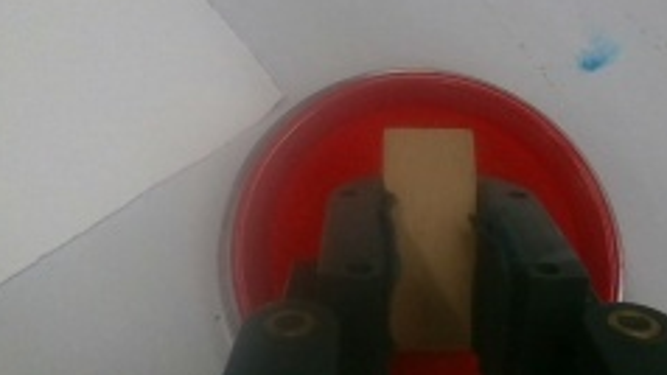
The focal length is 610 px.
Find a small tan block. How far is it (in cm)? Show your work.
Pixel: (430, 174)
Edge pixels: (428, 130), (428, 351)
Size in the image = 351 - 130 = 221 px
Actual size ≈ 3.5 cm
Depth = focal length × actual size / size in the image = 610 × 3.5 / 221 = 9.7 cm
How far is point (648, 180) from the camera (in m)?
0.14
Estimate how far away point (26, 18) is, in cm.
14.0
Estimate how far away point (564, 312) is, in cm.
7.6
